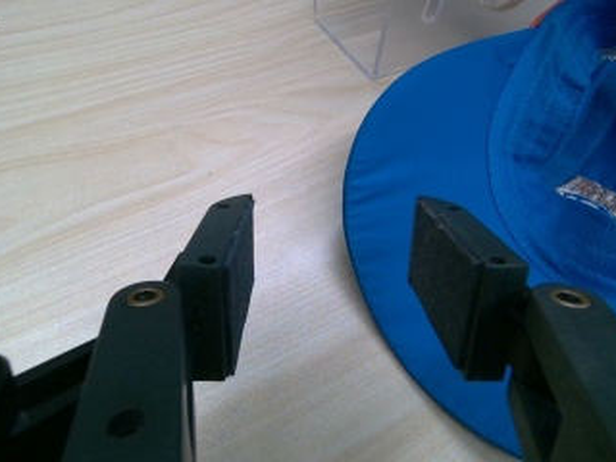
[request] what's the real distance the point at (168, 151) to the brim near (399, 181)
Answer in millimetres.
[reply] 104
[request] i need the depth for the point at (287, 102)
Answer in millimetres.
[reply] 211
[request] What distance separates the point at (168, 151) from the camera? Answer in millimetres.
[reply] 188
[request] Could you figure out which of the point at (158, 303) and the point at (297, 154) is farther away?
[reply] point at (297, 154)
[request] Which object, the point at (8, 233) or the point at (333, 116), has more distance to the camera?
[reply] point at (333, 116)
